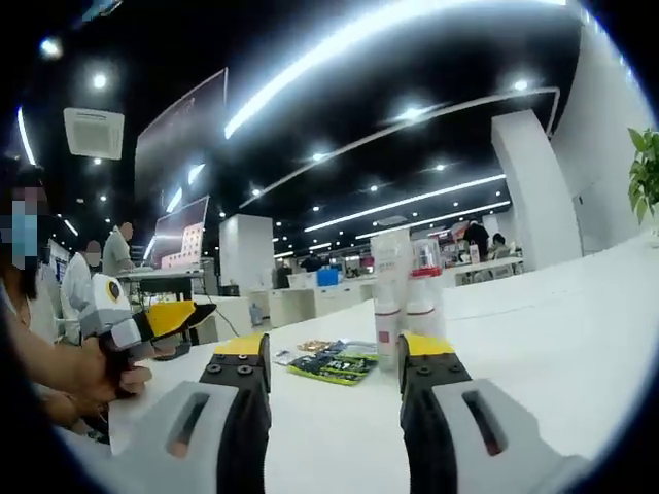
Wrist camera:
Operator: Work out how far the spot at pixel 347,226 is from the camera's viewpoint.
[A] 2.75 m [B] 5.18 m
Robot: [B]
Operator: The taller white tube located at 390,293: less than 0.2 m from camera?
[A] No [B] Yes
Robot: [A]
Operator: The spot at pixel 368,134 and the red-banded bottle located at 424,293: which is further from the camera?
[A] the red-banded bottle located at 424,293 [B] the spot at pixel 368,134
Robot: [B]
Operator: checking depth order, the spot at pixel 457,115 or the spot at pixel 295,306 nearer the camera?
[A] the spot at pixel 457,115 [B] the spot at pixel 295,306
Robot: [A]
Operator: From this vantage point, how far off is the spot at pixel 249,166?
[A] 2.24 m [B] 1.02 m [C] 1.51 m [D] 3.33 m
Robot: [D]
Operator: From the camera's point of view, is the spot at pixel 291,227 or the spot at pixel 300,139 farther away?
[A] the spot at pixel 291,227 [B] the spot at pixel 300,139
Robot: [A]
Operator: Estimate the real-world distance between the red-banded bottle located at 424,293 and the taller white tube located at 390,293.
[A] 0.04 m [B] 0.02 m [C] 0.10 m
Robot: [A]
Operator: Determine the distance from the spot at pixel 300,139 to the spot at pixel 295,306.
[A] 1.54 m [B] 4.73 m [C] 2.70 m
Robot: [C]
